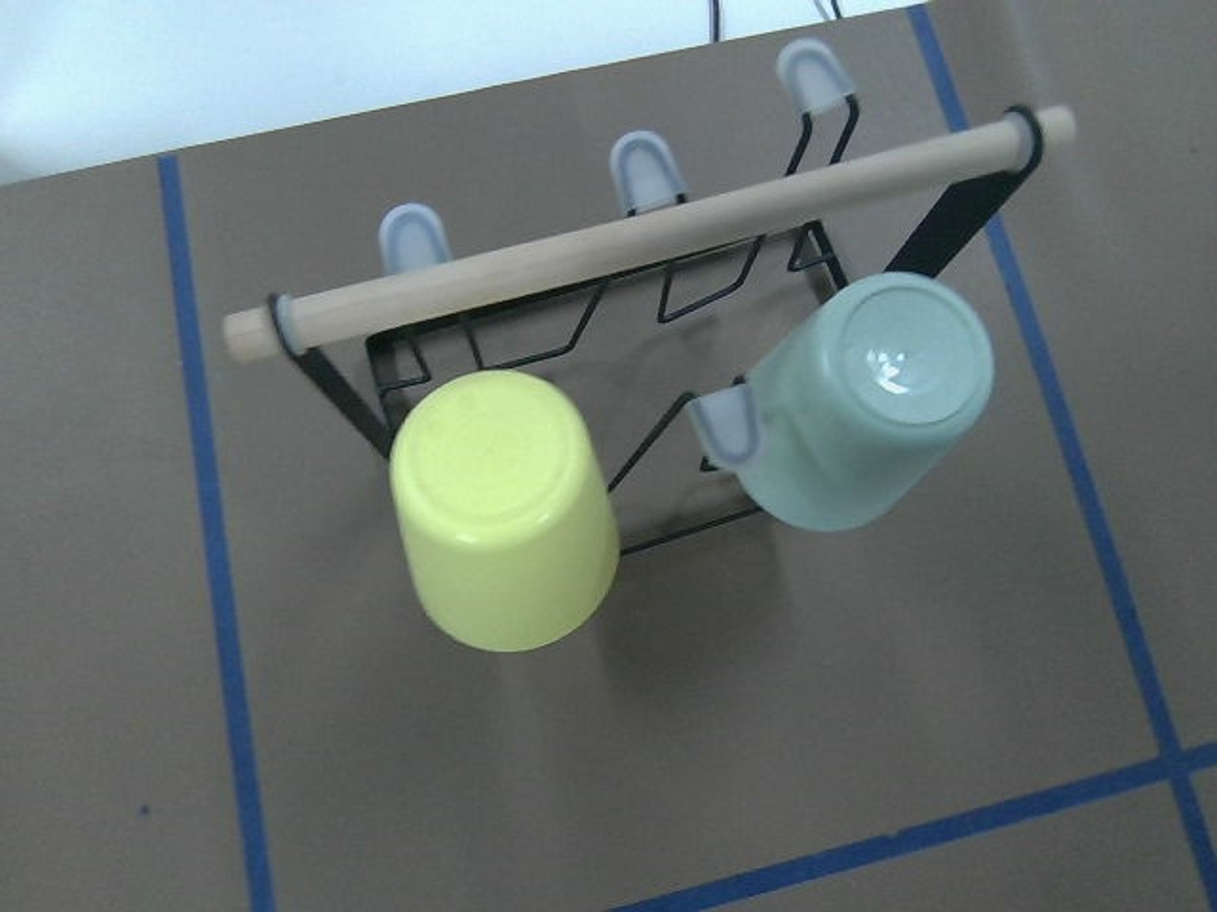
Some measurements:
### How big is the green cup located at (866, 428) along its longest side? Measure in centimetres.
Estimated 9.8 centimetres.

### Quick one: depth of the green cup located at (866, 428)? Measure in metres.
That's 0.259 metres.

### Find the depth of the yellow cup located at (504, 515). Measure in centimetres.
24.7 centimetres.

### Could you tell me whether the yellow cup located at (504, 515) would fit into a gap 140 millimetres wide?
Yes.

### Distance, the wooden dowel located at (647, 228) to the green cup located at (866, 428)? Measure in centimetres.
That's roughly 8.6 centimetres.

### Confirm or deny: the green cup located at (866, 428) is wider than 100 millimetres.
No.

